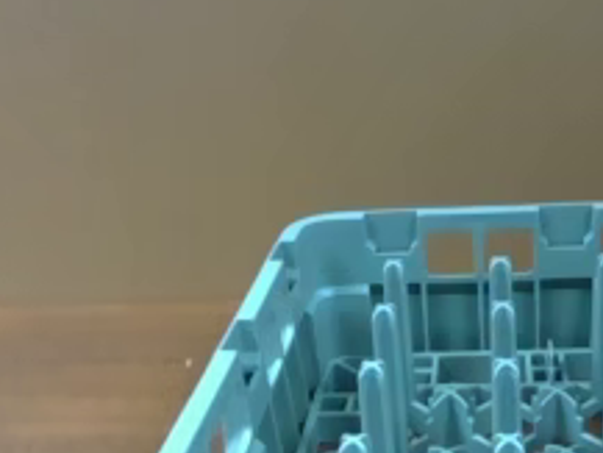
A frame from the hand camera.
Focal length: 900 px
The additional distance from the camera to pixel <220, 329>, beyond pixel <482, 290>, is twelve centimetres.
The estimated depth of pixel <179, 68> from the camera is sixty-one centimetres.
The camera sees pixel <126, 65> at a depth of sixty-one centimetres.
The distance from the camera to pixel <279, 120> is sixty-one centimetres.
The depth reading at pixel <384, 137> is sixty centimetres.
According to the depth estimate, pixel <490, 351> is forty-nine centimetres from the camera.
